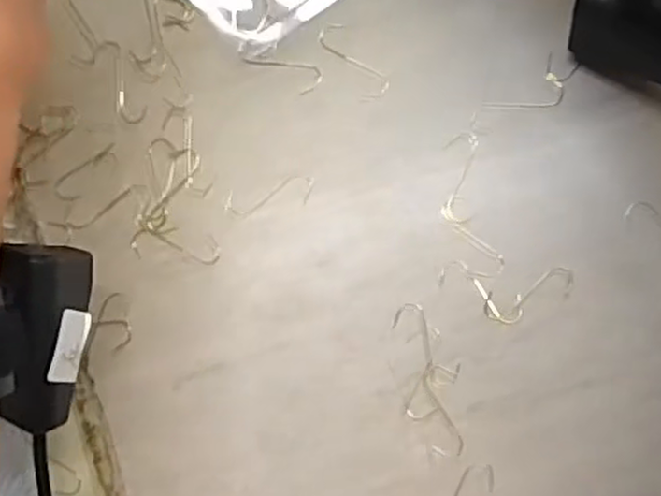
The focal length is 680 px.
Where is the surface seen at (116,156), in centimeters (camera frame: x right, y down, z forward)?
(-9.9, -4.2, 35.0)

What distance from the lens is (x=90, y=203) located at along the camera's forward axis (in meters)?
0.350

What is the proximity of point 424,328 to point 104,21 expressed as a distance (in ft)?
0.698

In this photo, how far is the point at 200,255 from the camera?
0.335 meters

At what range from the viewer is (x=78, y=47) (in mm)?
359

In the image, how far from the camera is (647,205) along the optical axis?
293 mm

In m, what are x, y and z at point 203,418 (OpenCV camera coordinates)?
(-0.058, 0.080, 0.326)

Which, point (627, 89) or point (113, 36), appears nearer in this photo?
point (627, 89)

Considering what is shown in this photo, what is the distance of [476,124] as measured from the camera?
0.315 metres

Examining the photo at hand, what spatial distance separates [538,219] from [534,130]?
0.136 feet

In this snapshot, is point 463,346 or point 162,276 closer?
point 463,346

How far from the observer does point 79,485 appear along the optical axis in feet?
1.098

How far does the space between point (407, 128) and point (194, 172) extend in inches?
4.01

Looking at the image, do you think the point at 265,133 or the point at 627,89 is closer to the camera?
the point at 627,89

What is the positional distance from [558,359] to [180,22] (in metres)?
0.238

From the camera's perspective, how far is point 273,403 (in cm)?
32.0

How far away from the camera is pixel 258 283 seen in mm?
328

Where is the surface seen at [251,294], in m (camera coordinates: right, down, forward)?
(-0.036, 0.022, 0.329)

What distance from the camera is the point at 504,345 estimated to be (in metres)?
0.299

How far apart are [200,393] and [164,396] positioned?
1.7 cm

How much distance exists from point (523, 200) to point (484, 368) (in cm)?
7.8
